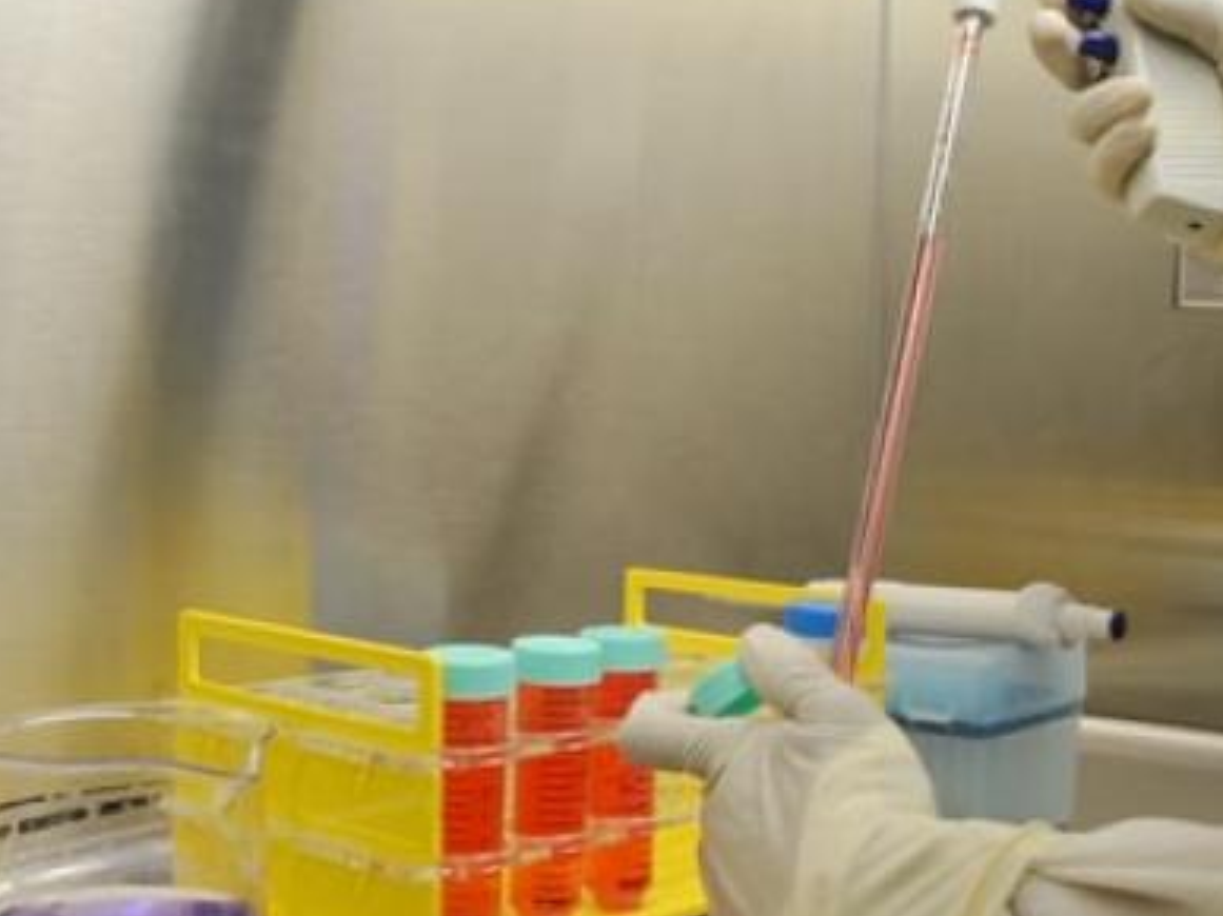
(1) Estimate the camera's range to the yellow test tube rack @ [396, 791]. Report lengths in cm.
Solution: 99.7 centimetres
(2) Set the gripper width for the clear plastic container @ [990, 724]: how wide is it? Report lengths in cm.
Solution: 9.7 centimetres
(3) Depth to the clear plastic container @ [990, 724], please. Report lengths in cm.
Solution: 113.9 centimetres
